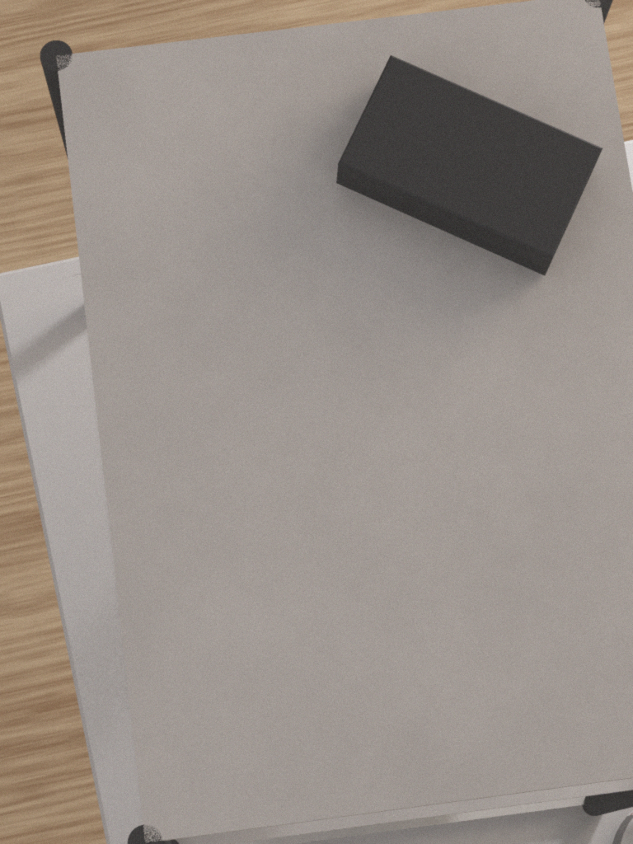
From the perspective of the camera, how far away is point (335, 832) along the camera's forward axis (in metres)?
1.035

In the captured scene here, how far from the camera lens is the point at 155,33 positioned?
2.135 m

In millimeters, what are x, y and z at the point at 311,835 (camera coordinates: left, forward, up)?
(2, 1035, -200)

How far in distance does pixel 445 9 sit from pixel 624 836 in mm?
1294

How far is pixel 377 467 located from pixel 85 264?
0.422ft

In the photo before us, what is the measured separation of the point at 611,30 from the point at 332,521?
148.7cm

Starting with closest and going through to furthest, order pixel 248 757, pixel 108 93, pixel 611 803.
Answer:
pixel 248 757
pixel 108 93
pixel 611 803

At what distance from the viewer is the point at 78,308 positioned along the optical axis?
109.7cm

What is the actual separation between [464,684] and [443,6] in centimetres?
149.9

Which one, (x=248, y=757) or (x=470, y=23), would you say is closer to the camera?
(x=248, y=757)

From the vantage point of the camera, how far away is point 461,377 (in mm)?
764

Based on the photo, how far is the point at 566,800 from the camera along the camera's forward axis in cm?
104.1

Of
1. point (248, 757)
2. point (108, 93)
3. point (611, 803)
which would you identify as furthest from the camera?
point (611, 803)

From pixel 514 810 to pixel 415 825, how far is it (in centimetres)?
4.9

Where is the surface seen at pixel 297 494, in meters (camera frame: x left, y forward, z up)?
(0.007, 0.753, -0.025)

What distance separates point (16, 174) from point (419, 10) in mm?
435

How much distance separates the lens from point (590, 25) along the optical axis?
2.606 feet

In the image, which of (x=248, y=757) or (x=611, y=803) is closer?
(x=248, y=757)

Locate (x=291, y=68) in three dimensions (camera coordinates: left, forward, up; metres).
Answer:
(0.009, 0.788, 0.130)

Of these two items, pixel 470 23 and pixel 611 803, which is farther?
pixel 611 803

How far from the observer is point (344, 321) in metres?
0.767

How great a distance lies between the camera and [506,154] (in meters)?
0.758

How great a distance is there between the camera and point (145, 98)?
0.784m
